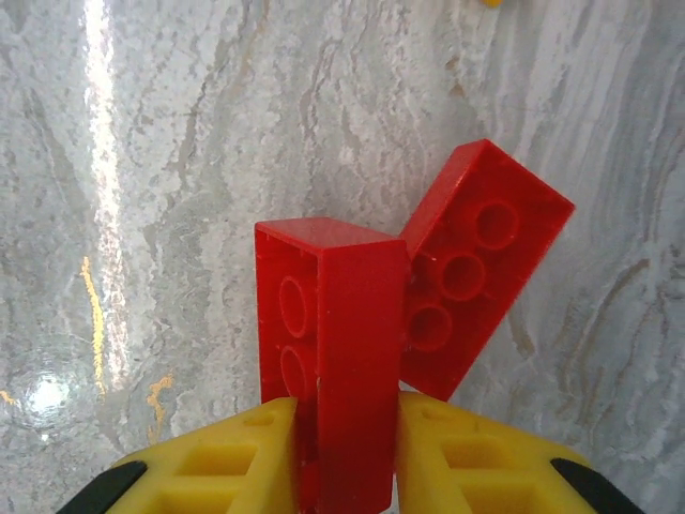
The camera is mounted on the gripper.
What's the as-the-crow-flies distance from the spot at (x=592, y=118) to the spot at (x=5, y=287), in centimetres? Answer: 18.1 centimetres
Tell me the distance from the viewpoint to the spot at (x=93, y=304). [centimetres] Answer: 11.9 centimetres
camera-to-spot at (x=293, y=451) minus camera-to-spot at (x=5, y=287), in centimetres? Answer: -3.7 centimetres
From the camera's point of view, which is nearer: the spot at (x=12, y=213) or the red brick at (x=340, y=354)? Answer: the red brick at (x=340, y=354)
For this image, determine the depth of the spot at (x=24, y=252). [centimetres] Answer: 11.4 centimetres
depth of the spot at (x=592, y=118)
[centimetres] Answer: 13.0 centimetres
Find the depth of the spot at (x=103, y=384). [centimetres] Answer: 12.3 centimetres
